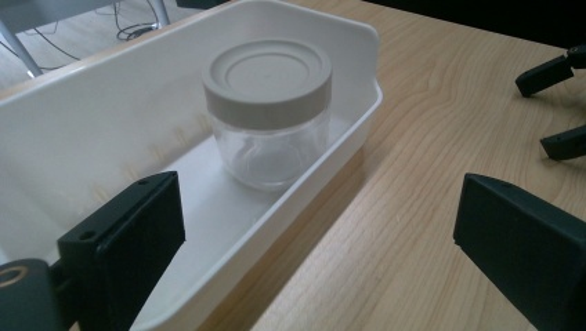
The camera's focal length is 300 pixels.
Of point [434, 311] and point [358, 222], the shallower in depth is point [434, 311].
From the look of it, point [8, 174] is 17 centimetres from the camera.
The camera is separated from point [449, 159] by 25 centimetres.
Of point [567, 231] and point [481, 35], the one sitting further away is point [481, 35].
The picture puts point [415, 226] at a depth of 21 centimetres.
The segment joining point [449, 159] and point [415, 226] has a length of 8 centimetres.
